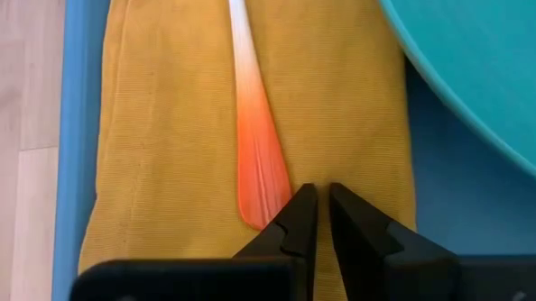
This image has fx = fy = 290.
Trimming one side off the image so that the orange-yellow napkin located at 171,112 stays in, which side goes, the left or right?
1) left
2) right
2) right
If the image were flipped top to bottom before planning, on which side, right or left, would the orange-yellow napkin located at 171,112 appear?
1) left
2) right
1) left
